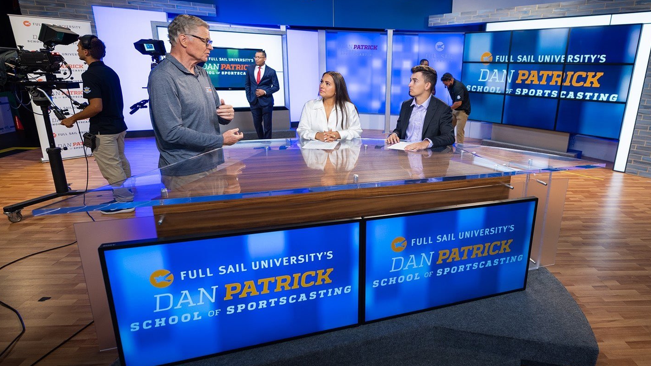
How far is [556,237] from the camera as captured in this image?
2.25 m

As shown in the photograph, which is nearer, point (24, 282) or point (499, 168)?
point (499, 168)

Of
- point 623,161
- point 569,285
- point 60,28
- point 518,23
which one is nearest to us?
point 569,285

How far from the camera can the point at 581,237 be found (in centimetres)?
332

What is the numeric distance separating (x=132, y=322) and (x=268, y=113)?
5203 millimetres

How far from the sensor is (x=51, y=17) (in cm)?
597

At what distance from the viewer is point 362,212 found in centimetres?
170

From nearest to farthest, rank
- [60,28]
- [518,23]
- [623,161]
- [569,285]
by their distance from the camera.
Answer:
[569,285] < [60,28] < [623,161] < [518,23]

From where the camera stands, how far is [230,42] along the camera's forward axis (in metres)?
7.28

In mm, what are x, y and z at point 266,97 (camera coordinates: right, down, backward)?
(-964, -1401, -6165)

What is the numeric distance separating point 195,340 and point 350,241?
712 millimetres

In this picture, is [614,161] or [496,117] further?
[496,117]

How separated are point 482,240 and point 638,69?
5.56 meters

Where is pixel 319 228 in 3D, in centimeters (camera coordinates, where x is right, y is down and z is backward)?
(-2, 18, -146)

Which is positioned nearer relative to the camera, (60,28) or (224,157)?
(224,157)

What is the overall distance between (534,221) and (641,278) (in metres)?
1.63

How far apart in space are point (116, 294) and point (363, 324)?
3.29 feet

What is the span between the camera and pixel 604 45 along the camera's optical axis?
18.3ft

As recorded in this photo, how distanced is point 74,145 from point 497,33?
781 centimetres

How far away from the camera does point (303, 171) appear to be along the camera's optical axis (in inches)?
66.4

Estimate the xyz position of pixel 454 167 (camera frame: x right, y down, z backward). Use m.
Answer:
(0.61, -0.07, -1.74)

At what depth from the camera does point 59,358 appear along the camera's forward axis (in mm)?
1992

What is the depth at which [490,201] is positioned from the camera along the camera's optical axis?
5.63 ft
